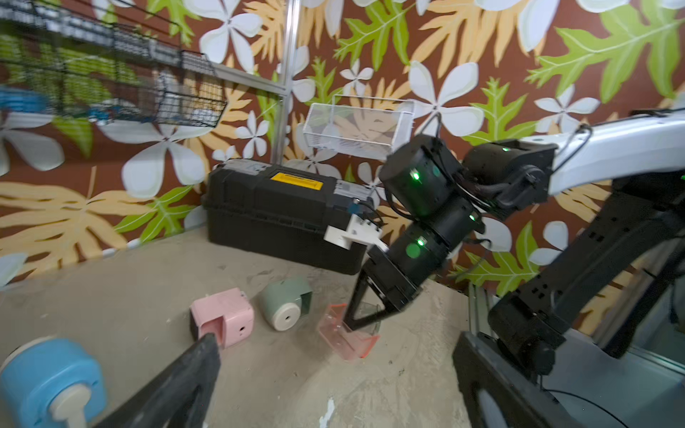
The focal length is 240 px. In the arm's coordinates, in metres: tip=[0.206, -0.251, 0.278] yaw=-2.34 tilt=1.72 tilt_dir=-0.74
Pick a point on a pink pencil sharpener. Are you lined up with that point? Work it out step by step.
Pink pencil sharpener: pixel (222, 317)
Where the gripper would land, going straight down: below the picture
Error right in the picture: about -0.136 m
Error up in the picture: about 0.218 m
Picture right, in the arm's axes = (cos(yaw), sin(yaw)) = (cos(-2.34), sin(-2.34)) = (-0.696, -0.718)
Picture up, in the arm's axes = (-sin(yaw), cos(yaw)) = (0.718, -0.696)
Move = error right * picture right + error up * picture up = -0.136 * (-0.696, -0.718) + 0.218 * (0.718, -0.696) = (0.251, -0.054) m
Goal = tip + move = (0.206, -0.251) + (0.251, -0.054) = (0.457, -0.305) m
Distance to move = sqrt(0.251^2 + (-0.054)^2) = 0.257 m
Lined up (within 0.02 m)? 0.257 >= 0.02, so no
